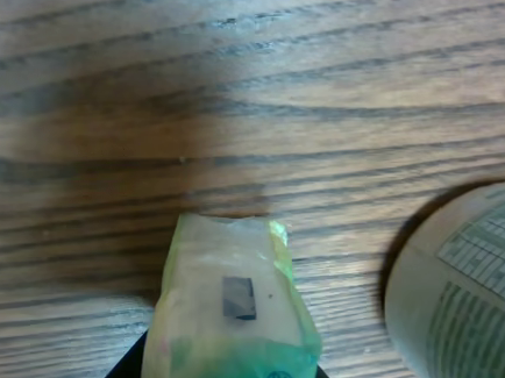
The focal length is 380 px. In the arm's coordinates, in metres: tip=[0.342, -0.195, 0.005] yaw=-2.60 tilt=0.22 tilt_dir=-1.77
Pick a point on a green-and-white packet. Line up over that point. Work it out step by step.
Green-and-white packet: at (235, 313)
Going straight down, the gripper lands at: (208, 312)
Offset right in the picture ≈ 0.000 m
Offset up in the picture ≈ 0.023 m
Picture right, in the arm's axes = (cos(yaw), sin(yaw)) = (cos(-2.60), sin(-2.60)) = (-0.857, -0.516)
Picture up, in the arm's axes = (-sin(yaw), cos(yaw)) = (0.516, -0.857)
Move = offset right * picture right + offset up * picture up = 0.000 * (-0.857, -0.516) + 0.023 * (0.516, -0.857) = (0.012, -0.020) m
Target = tip + move = (0.342, -0.195) + (0.012, -0.020) = (0.354, -0.215) m
Distance to move = sqrt(0.012^2 + (-0.020)^2) = 0.023 m
Lined up to begin with (within 0.02 m)? 0.023 >= 0.02, so no
